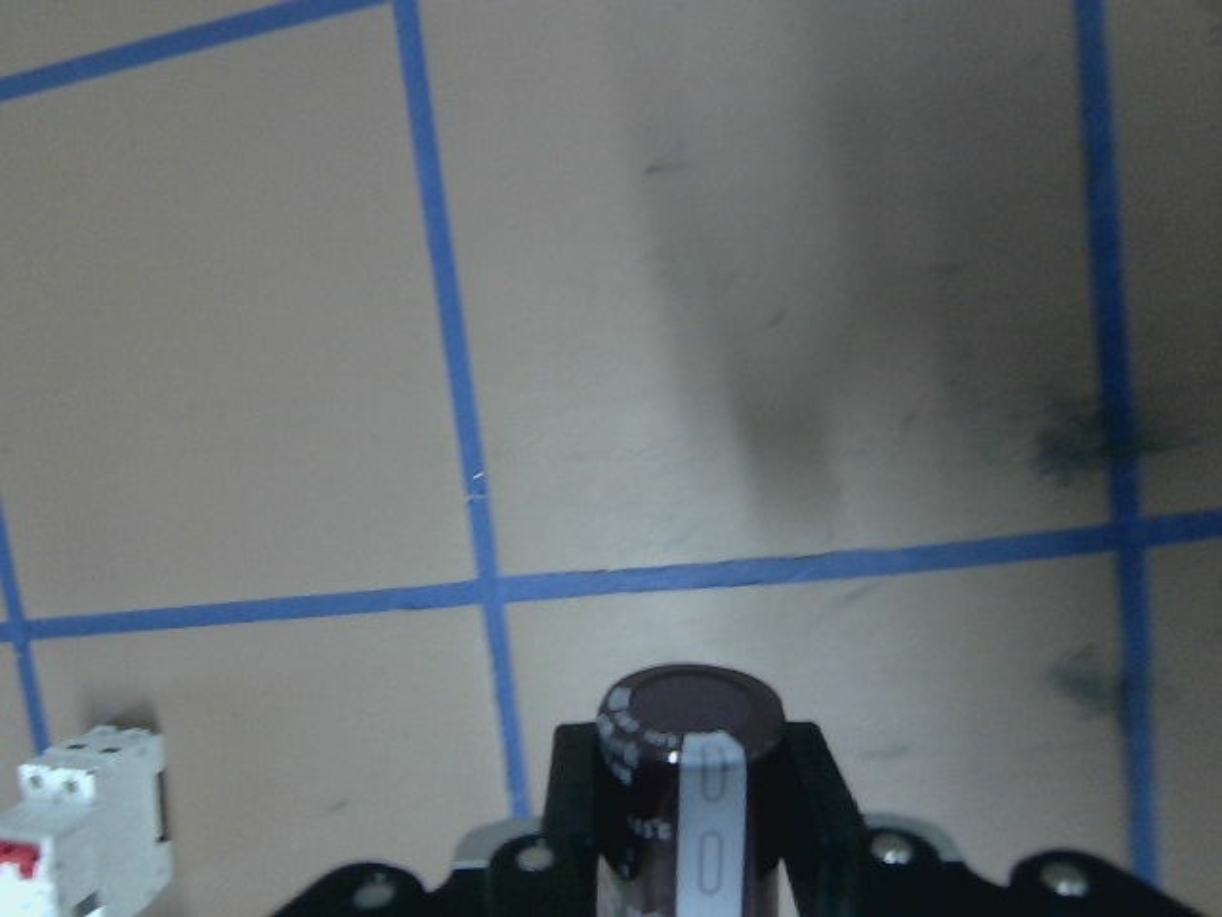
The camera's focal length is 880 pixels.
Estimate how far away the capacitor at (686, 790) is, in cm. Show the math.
Actual size ≈ 2.8 cm
Edges: (596, 790), (774, 790)
Apparent size = 774 - 596 = 178 px
Distance from the camera = focal length × actual size / apparent size = 880 × 2.8 / 178 = 13.8 cm
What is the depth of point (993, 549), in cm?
32.6
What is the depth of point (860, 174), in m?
0.318
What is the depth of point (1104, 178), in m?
0.303
